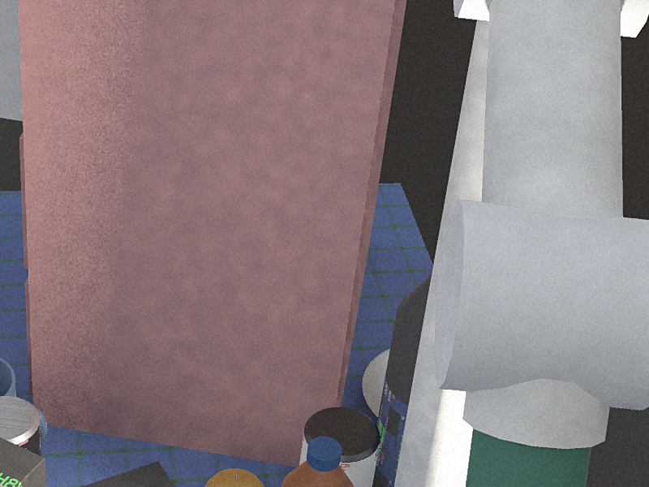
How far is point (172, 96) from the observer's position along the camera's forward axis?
3.809 ft

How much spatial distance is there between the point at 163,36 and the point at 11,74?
16.0 cm

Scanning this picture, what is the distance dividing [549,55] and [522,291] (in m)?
0.157

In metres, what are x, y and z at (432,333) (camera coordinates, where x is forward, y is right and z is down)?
(1.005, 0.081, 0.067)

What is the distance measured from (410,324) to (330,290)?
0.280ft

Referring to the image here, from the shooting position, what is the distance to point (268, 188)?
3.949ft

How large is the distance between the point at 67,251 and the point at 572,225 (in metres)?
0.666

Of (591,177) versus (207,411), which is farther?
(207,411)

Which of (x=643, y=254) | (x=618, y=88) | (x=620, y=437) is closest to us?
(x=643, y=254)

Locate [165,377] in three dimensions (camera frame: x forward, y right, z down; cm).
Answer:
(135.4, -16.0, 13.5)

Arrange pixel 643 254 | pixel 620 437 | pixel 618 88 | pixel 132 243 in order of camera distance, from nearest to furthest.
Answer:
1. pixel 643 254
2. pixel 618 88
3. pixel 132 243
4. pixel 620 437

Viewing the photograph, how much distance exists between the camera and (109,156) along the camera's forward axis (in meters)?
1.206

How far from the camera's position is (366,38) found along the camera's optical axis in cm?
110.4

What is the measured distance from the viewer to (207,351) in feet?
4.351

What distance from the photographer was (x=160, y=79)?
115.3 cm

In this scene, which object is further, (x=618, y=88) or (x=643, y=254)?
(x=618, y=88)

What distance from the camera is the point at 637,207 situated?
312.0 centimetres

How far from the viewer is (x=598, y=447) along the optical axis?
8.106 feet

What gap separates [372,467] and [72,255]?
351 millimetres

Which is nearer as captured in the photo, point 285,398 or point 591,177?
point 591,177

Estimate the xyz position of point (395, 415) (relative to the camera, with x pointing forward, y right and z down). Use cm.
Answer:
(128.7, 6.8, 16.4)

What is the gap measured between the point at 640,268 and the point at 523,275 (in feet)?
0.206

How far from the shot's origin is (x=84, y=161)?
3.979 feet
